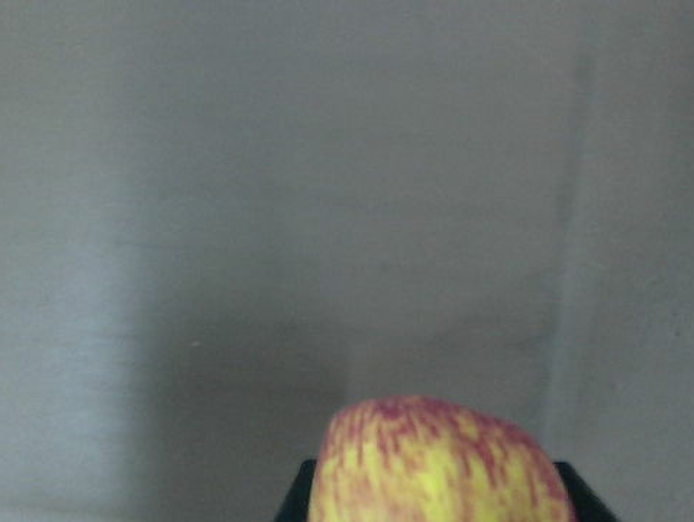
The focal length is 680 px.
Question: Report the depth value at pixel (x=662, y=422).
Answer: It's about 0.204 metres away.

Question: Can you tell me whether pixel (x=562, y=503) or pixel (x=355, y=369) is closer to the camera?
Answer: Pretty sure it's pixel (x=562, y=503).

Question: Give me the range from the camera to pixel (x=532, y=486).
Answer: It's about 0.117 metres away.

